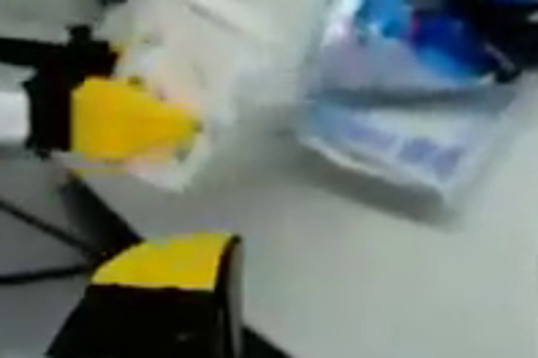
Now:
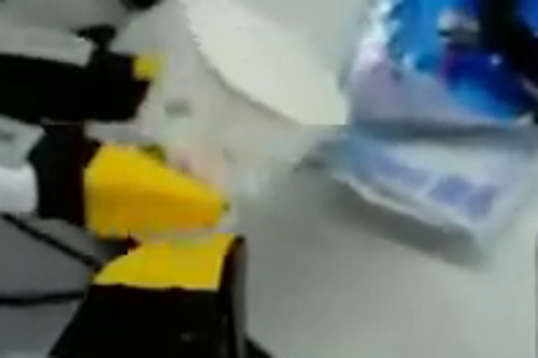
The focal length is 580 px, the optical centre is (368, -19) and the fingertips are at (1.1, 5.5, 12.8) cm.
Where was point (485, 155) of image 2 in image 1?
[450, 118]
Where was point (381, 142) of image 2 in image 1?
[350, 109]
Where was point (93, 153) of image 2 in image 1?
[82, 85]
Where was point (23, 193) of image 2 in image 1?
[17, 118]
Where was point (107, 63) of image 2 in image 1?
[87, 46]
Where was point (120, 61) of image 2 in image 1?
[99, 44]
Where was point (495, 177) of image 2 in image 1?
[461, 138]
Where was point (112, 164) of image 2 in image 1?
[100, 91]
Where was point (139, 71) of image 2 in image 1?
[119, 49]
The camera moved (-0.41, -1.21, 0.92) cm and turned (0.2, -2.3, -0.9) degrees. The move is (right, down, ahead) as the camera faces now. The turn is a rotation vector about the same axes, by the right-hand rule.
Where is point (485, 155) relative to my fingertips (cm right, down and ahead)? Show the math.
Match in image 1: (450, 118)
Lens distortion: too large to triangulate
Depth: about 22.0 cm
Right of the camera: about 4.6 cm
Down from the camera: about 6.9 cm
Offset = (right, down, depth) - fingertips = (4.6, 6.9, 22.0) - (1.1, 5.5, 12.8) = (3.5, 1.4, 9.2) cm
Between the fingers? no
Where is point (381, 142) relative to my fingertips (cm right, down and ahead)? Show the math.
Match in image 1: (350, 109)
Lens distortion: too large to triangulate
Depth: about 24.9 cm
Right of the camera: about 0.6 cm
Down from the camera: about 7.1 cm
Offset = (right, down, depth) - fingertips = (0.6, 7.1, 24.9) - (1.1, 5.5, 12.8) = (-0.5, 1.6, 12.1) cm
Between the fingers? no
